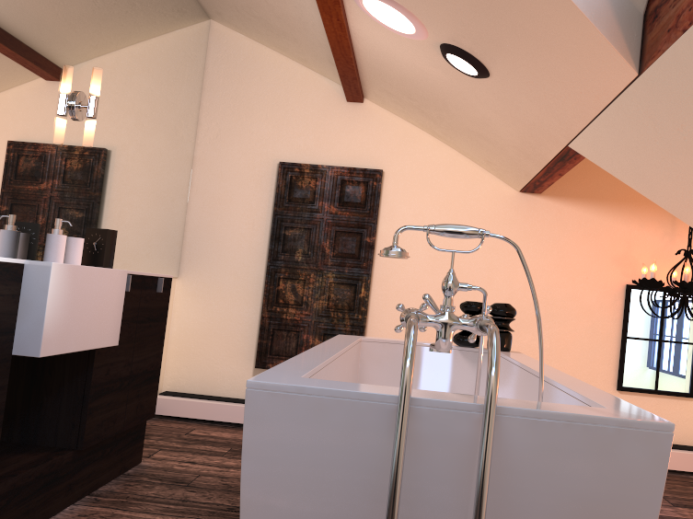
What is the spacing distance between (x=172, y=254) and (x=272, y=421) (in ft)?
11.4

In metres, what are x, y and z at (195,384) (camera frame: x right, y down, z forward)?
(-0.94, 0.78, 5.07)

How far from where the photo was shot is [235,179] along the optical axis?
5119 mm

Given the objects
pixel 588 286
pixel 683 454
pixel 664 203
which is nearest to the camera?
pixel 664 203

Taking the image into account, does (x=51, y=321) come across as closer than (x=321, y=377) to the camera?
No

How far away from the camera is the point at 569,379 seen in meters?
2.30

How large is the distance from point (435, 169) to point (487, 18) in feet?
7.52

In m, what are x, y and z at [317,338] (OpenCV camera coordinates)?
(-0.17, 0.48, 4.96)

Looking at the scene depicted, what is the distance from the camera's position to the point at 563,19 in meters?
2.39

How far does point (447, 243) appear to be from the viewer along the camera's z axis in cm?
499

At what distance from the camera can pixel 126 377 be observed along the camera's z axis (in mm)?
3247

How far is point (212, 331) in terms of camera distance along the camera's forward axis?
507 cm

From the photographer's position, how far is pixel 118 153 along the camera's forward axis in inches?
152

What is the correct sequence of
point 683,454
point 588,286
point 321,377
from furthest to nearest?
point 588,286 → point 683,454 → point 321,377

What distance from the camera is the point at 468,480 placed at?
1559 millimetres

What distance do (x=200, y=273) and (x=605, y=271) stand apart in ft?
8.12

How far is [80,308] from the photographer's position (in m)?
2.51

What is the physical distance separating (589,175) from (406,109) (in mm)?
1198

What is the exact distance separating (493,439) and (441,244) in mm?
3495

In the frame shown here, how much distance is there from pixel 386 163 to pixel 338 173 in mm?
313

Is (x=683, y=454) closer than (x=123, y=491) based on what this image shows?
No

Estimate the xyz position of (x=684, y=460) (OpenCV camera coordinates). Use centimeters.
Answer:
(189, 113, 460)

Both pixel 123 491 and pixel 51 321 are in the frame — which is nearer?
pixel 51 321
